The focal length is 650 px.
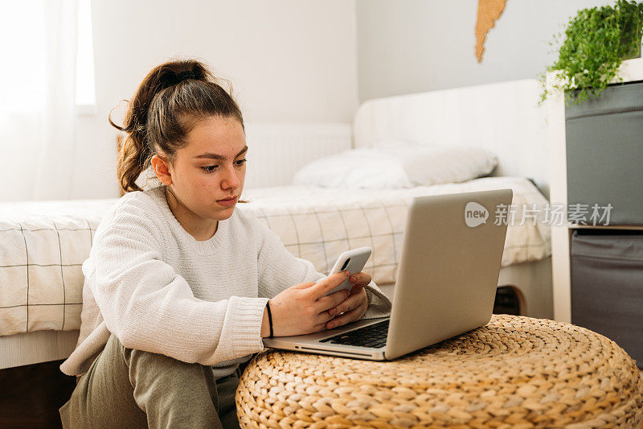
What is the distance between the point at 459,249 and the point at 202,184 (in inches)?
16.0

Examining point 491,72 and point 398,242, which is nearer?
point 398,242

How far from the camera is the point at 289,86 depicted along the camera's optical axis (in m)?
3.02

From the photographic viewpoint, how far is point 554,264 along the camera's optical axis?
177cm

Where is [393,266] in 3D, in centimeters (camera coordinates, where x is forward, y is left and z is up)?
(166, -18, -13)

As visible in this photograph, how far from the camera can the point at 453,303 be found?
850mm

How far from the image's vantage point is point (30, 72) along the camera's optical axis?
7.71 feet

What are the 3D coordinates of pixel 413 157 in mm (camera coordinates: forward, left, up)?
(2182, -309, 192)

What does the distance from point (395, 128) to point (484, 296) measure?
190 cm

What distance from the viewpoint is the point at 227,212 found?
1018mm

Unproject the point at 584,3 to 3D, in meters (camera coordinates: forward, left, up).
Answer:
(2.07, -0.84, 0.67)

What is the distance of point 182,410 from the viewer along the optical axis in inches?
32.6

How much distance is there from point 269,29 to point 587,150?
1.73 meters

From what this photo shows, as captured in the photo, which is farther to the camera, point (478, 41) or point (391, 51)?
point (391, 51)

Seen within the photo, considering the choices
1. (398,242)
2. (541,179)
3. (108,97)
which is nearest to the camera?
(398,242)

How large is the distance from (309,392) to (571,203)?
120 centimetres

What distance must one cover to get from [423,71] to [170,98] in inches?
75.4

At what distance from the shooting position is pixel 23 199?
2385 mm

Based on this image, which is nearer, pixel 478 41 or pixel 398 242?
pixel 398 242

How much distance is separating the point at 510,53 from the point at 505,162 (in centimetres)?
42

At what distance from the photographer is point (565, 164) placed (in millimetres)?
1700

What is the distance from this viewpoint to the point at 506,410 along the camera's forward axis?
66cm

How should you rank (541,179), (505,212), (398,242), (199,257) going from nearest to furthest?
(505,212) < (199,257) < (398,242) < (541,179)
